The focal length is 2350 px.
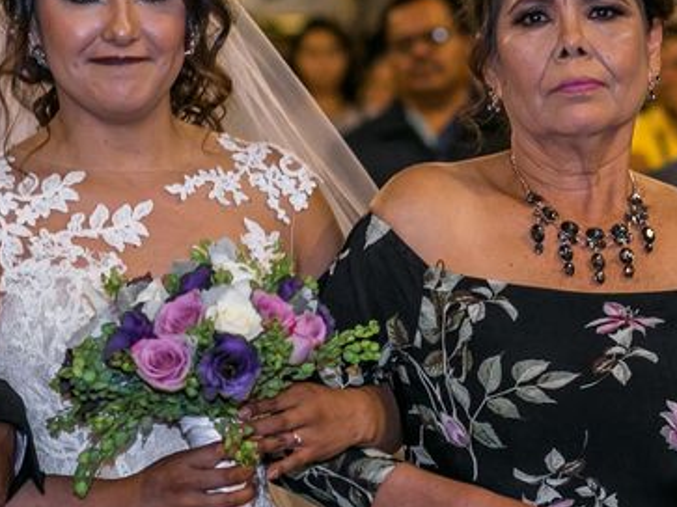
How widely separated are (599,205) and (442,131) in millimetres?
4428

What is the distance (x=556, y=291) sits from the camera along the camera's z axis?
3471 millimetres

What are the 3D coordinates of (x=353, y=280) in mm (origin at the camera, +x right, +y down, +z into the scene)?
(22, 41, 3543)

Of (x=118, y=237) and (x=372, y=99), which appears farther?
(x=372, y=99)

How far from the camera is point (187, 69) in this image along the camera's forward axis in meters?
3.91

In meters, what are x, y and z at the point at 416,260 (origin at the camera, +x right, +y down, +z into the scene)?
(0.12, 0.01, 3.51)

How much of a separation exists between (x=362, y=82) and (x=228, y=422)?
924 cm

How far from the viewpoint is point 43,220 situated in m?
3.70

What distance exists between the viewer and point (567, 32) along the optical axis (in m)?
3.50

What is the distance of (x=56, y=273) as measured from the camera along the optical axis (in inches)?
145

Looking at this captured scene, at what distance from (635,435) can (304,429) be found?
49 cm

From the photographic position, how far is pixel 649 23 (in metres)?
3.60

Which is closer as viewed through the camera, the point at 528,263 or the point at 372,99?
the point at 528,263

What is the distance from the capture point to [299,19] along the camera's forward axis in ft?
51.1

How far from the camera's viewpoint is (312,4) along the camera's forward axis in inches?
635

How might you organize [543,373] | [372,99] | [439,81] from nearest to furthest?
[543,373] < [439,81] < [372,99]

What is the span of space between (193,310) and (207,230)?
579 mm

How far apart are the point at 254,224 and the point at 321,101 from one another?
7.85 metres

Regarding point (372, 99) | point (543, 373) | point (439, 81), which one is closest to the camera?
point (543, 373)

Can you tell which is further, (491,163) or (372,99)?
(372,99)

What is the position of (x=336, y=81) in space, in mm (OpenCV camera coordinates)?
(-9, -870, 11868)

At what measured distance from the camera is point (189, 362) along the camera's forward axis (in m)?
3.19

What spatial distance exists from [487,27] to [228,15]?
46cm
